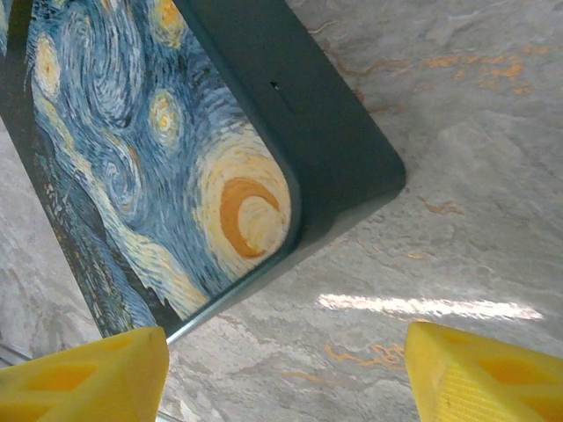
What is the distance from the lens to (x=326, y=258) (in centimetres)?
16.0

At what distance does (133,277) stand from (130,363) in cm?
5.2

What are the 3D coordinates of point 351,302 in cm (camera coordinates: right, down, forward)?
(3.1, 4.2, 15.6)

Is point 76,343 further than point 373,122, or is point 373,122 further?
point 76,343

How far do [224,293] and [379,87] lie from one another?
0.096 m

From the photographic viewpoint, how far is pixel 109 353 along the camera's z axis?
0.075 meters

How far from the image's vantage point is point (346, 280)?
15.5 cm

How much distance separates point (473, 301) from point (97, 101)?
0.150m

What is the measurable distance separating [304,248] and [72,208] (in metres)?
0.108

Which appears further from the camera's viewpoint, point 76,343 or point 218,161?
point 76,343

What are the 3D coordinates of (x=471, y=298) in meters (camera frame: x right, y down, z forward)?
(0.069, 0.032, 0.125)

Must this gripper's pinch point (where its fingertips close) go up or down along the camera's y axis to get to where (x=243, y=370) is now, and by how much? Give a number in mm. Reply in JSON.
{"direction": "down", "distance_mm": 63}

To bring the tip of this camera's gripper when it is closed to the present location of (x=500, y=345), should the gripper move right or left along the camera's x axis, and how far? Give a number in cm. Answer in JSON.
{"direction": "right", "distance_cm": 4.7}

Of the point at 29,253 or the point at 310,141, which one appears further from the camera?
the point at 29,253

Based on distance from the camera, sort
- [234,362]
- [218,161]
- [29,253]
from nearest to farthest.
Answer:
[218,161] → [234,362] → [29,253]

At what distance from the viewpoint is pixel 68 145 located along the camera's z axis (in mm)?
133

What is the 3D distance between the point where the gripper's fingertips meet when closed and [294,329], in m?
0.090

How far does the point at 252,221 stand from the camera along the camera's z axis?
8.1 cm

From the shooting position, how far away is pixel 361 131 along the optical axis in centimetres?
11.8

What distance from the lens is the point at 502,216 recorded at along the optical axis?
0.377 feet

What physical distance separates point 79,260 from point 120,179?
0.056 m

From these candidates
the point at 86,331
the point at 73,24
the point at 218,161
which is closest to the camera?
the point at 218,161

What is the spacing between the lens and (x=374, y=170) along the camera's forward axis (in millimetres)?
107

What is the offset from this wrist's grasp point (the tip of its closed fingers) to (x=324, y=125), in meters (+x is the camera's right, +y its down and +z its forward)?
(0.011, -0.060, 0.004)

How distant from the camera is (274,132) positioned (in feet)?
0.250

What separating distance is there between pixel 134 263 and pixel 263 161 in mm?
70

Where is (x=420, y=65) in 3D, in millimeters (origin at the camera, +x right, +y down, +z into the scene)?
(49, -52, 122)
